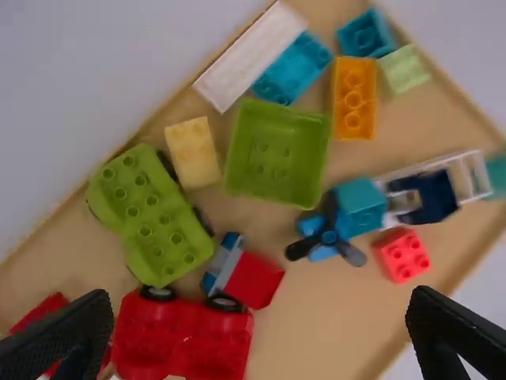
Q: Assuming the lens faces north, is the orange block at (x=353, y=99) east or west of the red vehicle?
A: East
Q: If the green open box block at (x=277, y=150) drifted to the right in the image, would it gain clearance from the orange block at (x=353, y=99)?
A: No
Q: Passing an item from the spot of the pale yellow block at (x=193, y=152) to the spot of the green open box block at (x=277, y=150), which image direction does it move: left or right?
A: Right
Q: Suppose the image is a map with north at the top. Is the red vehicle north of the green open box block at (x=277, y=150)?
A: No
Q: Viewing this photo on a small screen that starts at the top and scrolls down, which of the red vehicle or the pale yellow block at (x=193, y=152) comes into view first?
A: The pale yellow block
